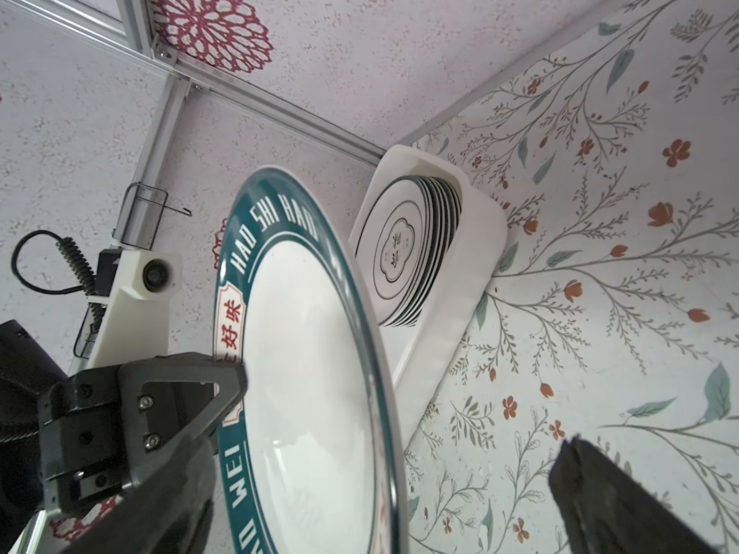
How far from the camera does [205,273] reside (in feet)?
2.045

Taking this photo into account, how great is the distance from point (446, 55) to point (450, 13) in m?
0.061

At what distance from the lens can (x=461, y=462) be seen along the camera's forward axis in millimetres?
331

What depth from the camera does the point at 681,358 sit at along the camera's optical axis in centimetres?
19.5

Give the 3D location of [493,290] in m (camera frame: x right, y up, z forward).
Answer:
(0.121, -0.012, 0.340)

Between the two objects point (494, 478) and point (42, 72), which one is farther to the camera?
point (42, 72)

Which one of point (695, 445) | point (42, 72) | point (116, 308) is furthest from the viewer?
point (42, 72)

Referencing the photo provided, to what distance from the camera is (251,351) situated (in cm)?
20.5

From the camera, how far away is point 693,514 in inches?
7.05

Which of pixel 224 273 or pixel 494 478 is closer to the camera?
pixel 224 273

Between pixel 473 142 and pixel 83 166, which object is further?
pixel 83 166

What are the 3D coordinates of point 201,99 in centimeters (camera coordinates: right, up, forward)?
(-28.3, 28.5, 61.4)

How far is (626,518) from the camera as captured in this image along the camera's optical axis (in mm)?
70

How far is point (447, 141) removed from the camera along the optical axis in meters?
0.482

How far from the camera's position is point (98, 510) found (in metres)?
0.515

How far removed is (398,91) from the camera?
535mm

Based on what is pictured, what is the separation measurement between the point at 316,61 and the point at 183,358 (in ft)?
1.462

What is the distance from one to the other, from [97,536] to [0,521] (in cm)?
28.1

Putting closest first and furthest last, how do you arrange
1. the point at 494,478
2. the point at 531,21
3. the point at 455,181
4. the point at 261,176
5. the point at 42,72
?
the point at 261,176, the point at 494,478, the point at 455,181, the point at 531,21, the point at 42,72

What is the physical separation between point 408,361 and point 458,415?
7.6cm

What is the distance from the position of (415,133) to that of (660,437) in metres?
0.517

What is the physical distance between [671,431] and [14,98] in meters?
0.800

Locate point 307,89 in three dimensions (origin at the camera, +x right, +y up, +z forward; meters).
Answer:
(-0.102, 0.295, 0.593)
